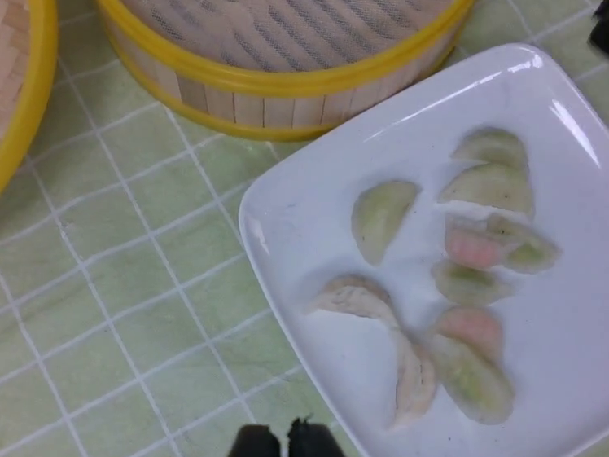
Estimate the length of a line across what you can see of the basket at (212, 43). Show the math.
Physical span ≈ 20.1 cm
Edge pixels: (126, 67), (439, 67)
Apparent span = 439 − 126 = 313 px
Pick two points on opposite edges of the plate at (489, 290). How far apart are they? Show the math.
Physical span ≈ 23.8 cm
Edge pixels: (374, 108), (587, 444)
Apparent span = √((587 − 374)² + (444 − 108)²) = 398 px
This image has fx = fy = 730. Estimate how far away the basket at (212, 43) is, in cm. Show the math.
Distance = focal length × physical span ÷ apparent span = 730 × 20.1 ÷ 313 = 46.9 cm
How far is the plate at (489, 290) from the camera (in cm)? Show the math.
Distance = focal length × physical span ÷ apparent span = 730 × 23.8 ÷ 398 = 43.7 cm
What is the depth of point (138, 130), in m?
0.484
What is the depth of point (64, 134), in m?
0.481
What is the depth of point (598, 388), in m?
0.439
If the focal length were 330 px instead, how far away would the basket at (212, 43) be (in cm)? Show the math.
Distance = focal length × physical span ÷ apparent span = 330 × 20.1 ÷ 313 = 21.2 cm
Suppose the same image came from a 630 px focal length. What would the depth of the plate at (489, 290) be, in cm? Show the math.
Distance = focal length × physical span ÷ apparent span = 630 × 23.8 ÷ 398 = 37.7 cm
